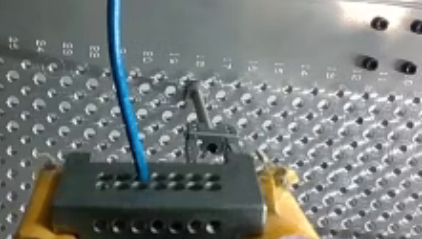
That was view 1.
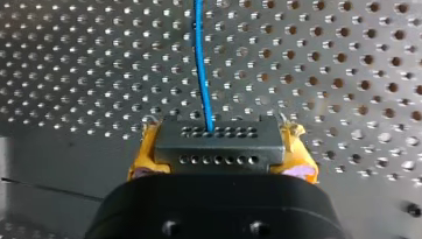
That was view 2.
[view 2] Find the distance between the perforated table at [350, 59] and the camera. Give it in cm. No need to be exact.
28
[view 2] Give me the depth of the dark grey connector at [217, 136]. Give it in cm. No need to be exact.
12
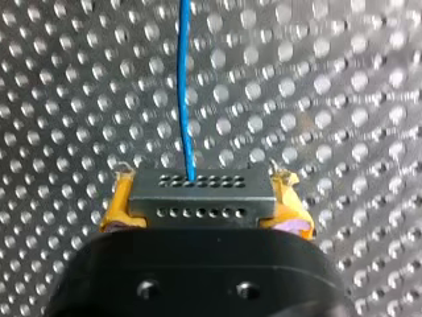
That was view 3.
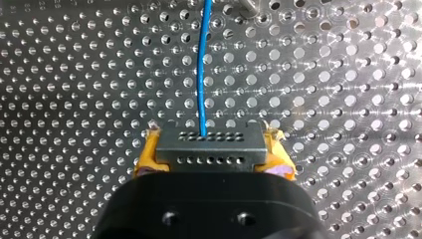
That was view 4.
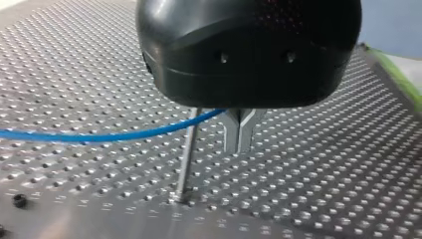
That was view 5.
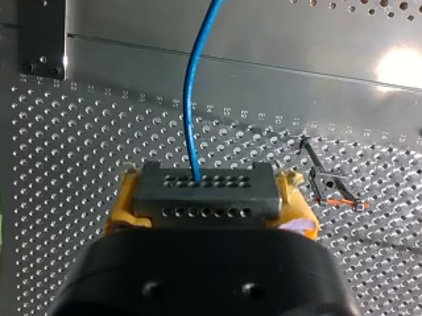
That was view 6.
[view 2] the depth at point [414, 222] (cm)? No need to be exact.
28
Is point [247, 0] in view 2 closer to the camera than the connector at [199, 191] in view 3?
No.
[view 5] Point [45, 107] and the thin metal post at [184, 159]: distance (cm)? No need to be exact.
21
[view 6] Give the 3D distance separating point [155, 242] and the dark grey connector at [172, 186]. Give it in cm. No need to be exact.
4
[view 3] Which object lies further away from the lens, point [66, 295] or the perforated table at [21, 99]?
perforated table at [21, 99]
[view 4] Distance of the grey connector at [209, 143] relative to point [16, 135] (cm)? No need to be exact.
33
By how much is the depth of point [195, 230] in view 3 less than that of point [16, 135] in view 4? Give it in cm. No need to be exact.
27
